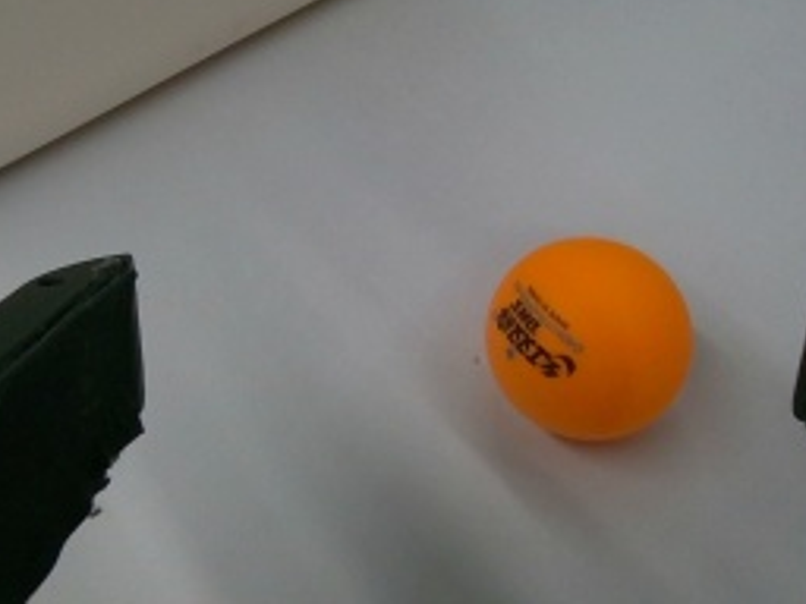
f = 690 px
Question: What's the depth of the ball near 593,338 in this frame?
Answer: 0.121 m

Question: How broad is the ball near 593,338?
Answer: 0.038 m

